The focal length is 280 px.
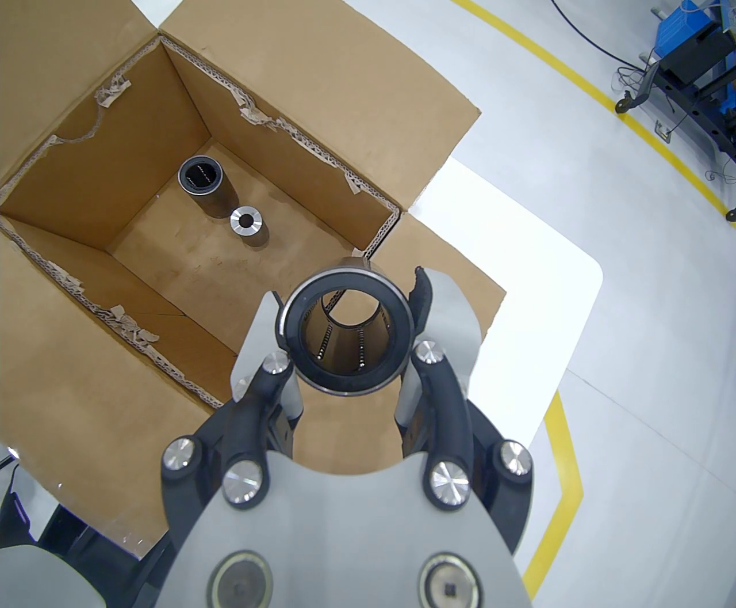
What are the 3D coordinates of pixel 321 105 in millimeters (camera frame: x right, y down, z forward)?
(-35, -172, 243)

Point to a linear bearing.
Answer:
(348,333)

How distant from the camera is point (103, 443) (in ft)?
0.63

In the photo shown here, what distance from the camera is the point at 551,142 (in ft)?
4.21

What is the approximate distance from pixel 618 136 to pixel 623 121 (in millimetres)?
141

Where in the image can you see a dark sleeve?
(202,183)

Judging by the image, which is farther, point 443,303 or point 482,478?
point 443,303

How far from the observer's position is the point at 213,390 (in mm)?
228

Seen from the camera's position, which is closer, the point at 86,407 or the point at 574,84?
the point at 86,407

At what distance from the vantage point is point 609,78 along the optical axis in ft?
4.70

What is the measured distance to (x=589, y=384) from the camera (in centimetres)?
109.6

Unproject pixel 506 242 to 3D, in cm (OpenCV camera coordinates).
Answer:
(24.0, -8.3, 43.8)

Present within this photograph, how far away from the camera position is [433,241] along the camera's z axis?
0.819 ft

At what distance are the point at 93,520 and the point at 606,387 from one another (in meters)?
1.58

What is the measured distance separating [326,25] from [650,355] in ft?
5.77

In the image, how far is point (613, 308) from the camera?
1.18 metres

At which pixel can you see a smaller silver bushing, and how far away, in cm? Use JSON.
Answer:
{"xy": [248, 223], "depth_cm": 34.6}

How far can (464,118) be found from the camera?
0.25 metres

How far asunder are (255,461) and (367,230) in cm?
29.2

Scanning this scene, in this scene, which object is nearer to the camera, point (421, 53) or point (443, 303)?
point (443, 303)
